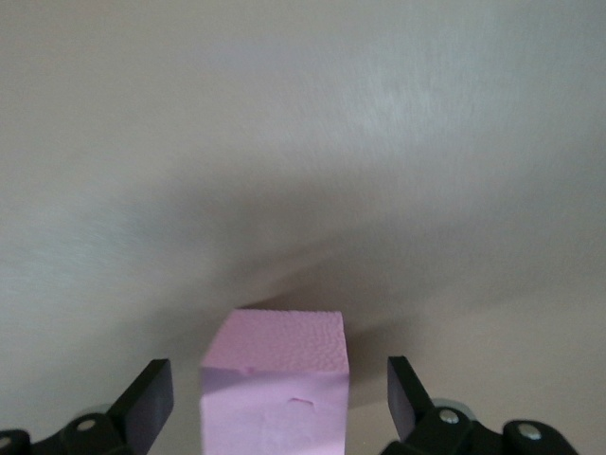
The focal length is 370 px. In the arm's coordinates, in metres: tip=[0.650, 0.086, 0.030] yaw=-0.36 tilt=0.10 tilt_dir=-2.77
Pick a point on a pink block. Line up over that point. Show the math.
Pink block: pixel (275, 369)
Spot straight below the gripper: (281, 362)
Error right in the image ≈ 0.001 m
Error up in the image ≈ 0.012 m
Image right, in the arm's axes = (cos(yaw), sin(yaw)) = (cos(-0.36), sin(-0.36)) = (0.936, -0.352)
Image up, in the arm's axes = (-sin(yaw), cos(yaw)) = (0.352, 0.936)
Move = error right × image right + error up × image up = 0.001 × (0.936, -0.352) + 0.012 × (0.352, 0.936) = (0.005, 0.011) m
New position = tip + move = (0.650, 0.086) + (0.005, 0.011) = (0.655, 0.097) m
Length of the move = √(0.005² + 0.011²) = 0.012 m
Already lined up (within 0.02 m)? 0.012 < 0.02, so yes
